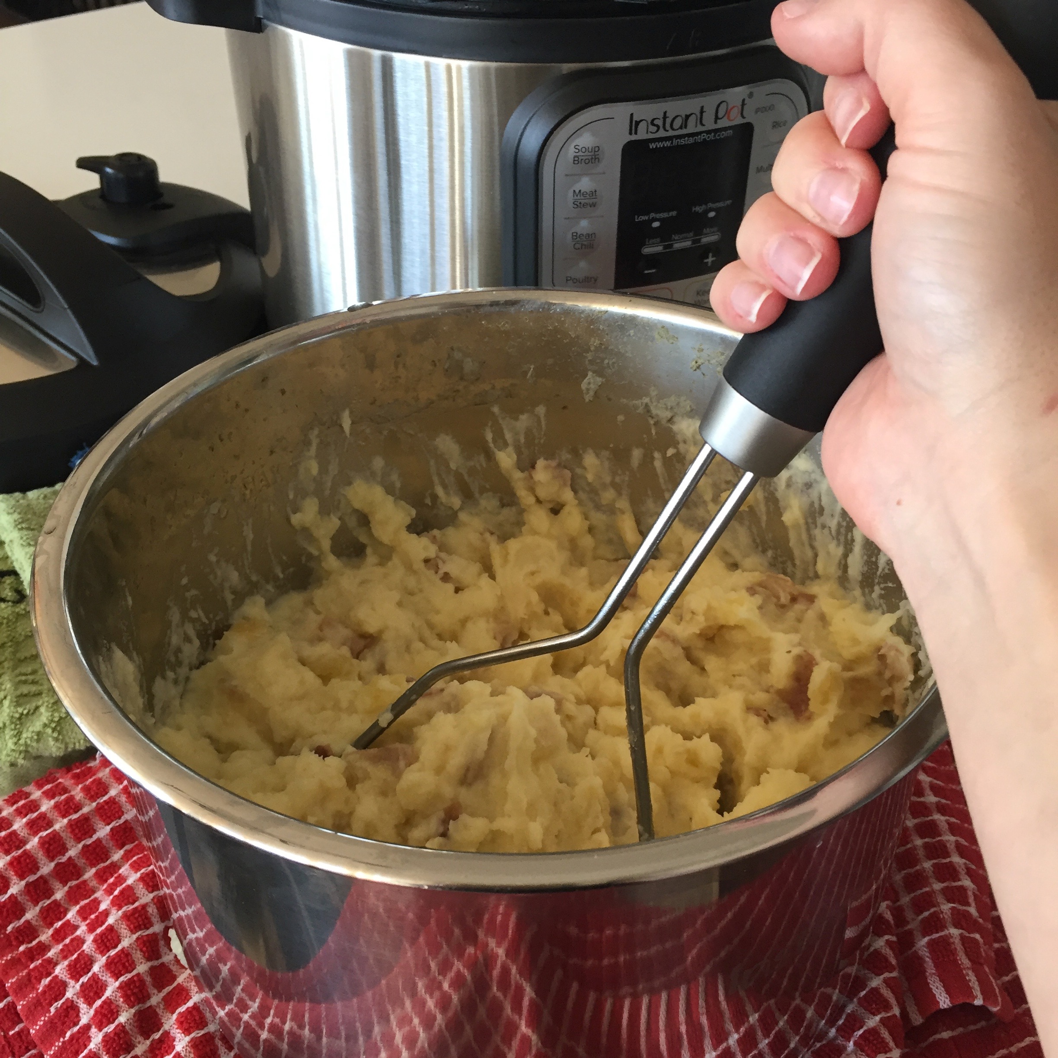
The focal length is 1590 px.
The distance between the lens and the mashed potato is 49.7 cm.
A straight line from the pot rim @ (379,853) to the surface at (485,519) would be 24.7 cm long.
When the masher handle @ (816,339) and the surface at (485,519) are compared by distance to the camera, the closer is the masher handle @ (816,339).
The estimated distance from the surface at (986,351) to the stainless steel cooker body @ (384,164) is 21.8 cm.
